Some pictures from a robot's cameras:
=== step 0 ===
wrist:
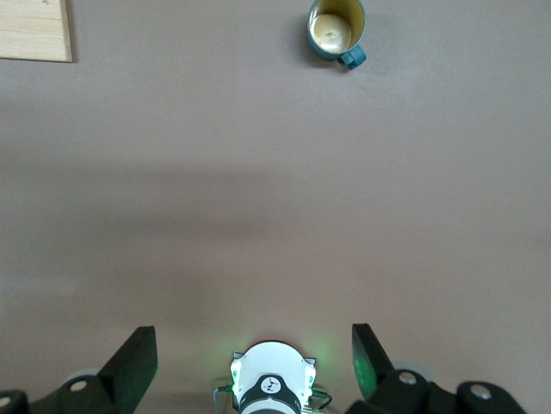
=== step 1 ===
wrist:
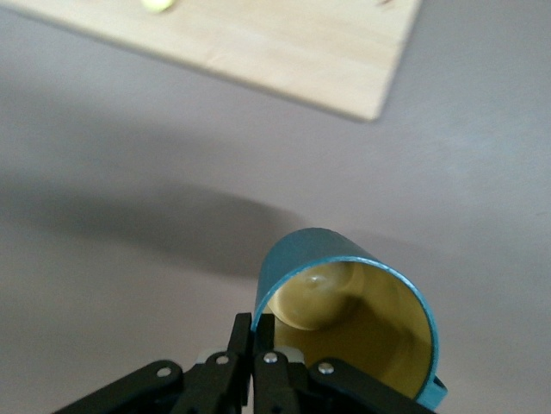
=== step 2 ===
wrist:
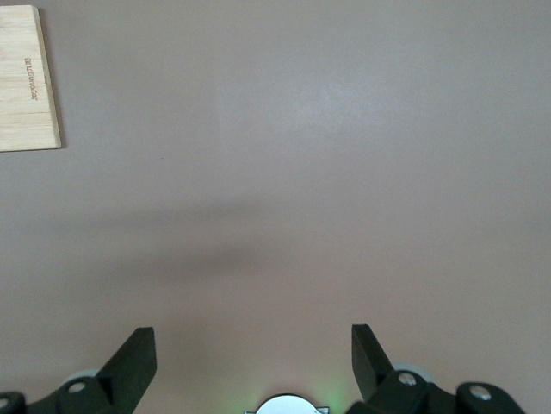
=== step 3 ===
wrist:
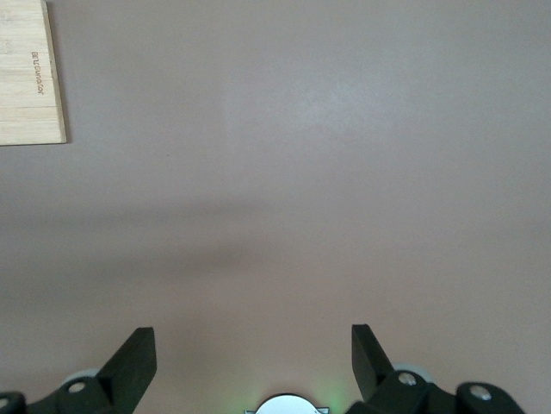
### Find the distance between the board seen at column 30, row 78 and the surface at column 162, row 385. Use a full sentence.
The distance separating the board seen at column 30, row 78 and the surface at column 162, row 385 is roughly 64.9 centimetres.

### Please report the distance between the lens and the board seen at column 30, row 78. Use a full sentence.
In camera coordinates, the board seen at column 30, row 78 has a depth of 57.7 centimetres.

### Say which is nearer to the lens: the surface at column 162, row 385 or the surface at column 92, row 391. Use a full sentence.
Between the surface at column 162, row 385 and the surface at column 92, row 391, the one closer to the camera is the surface at column 92, row 391.

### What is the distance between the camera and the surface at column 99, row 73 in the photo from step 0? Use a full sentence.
From the lens, the surface at column 99, row 73 in the photo from step 0 is about 59.0 centimetres away.

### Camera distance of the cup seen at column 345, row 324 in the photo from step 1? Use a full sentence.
The camera sees the cup seen at column 345, row 324 in the photo from step 1 at a depth of 21.5 centimetres.

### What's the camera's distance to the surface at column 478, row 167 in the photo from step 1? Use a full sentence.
The surface at column 478, row 167 in the photo from step 1 lies at roughly 29.9 centimetres from the camera.

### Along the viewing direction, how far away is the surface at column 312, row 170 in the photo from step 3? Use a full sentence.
The camera's distance to the surface at column 312, row 170 in the photo from step 3 comes out to 62.8 centimetres.

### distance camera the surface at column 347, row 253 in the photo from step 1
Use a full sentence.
The distance from the camera to the surface at column 347, row 253 in the photo from step 1 is 14.1 centimetres.

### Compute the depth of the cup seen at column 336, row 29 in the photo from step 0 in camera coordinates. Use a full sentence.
The cup seen at column 336, row 29 in the photo from step 0 lies at roughly 54.9 centimetres from the camera.

